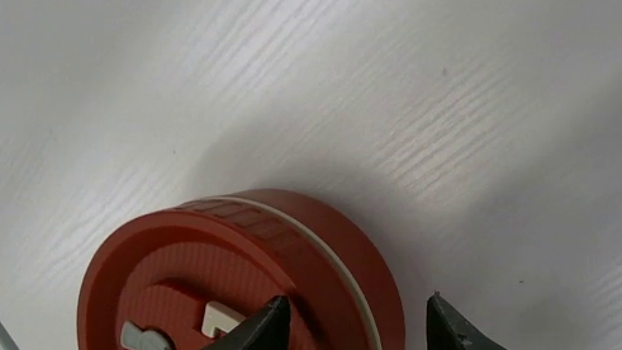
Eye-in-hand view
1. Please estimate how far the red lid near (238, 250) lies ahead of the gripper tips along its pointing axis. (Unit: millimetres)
17
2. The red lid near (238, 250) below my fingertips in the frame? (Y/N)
N.
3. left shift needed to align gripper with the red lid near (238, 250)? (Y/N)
Y.
